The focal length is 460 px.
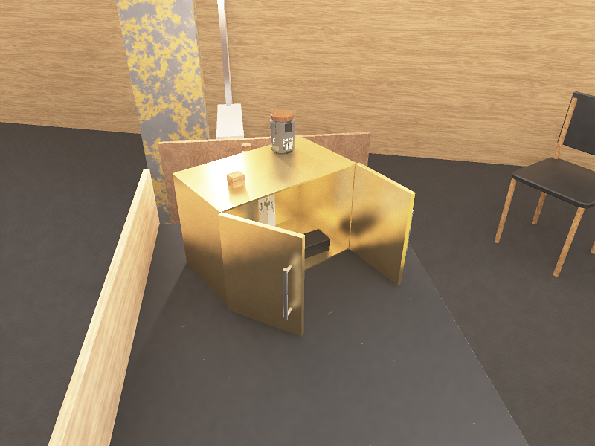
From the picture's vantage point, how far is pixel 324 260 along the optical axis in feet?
4.800

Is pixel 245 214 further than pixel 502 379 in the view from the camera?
No

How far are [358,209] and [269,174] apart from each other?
0.307m

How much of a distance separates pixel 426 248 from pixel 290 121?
1.639 metres

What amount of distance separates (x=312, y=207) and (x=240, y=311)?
19.92 inches

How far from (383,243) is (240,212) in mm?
477

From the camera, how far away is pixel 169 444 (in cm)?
93.8

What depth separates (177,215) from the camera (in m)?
2.040

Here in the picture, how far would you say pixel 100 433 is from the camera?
88.6cm

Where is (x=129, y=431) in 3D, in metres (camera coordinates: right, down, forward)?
(-0.354, 0.439, 0.963)

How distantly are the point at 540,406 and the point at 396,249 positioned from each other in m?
1.066

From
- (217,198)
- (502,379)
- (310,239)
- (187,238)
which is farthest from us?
(502,379)

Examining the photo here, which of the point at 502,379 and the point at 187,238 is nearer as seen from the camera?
the point at 187,238

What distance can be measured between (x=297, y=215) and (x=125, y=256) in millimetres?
695

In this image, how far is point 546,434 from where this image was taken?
1.713 meters

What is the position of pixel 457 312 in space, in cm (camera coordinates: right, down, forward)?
(78.9, 44.3, 226.3)

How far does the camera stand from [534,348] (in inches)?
81.32

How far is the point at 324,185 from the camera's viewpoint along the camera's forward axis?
150.4cm

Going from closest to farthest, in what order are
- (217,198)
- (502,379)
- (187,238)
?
(217,198)
(187,238)
(502,379)

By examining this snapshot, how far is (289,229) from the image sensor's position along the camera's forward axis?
1.611m

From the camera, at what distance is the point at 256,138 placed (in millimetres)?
1901

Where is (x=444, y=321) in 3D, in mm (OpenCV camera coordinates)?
(397, 266, 1237)
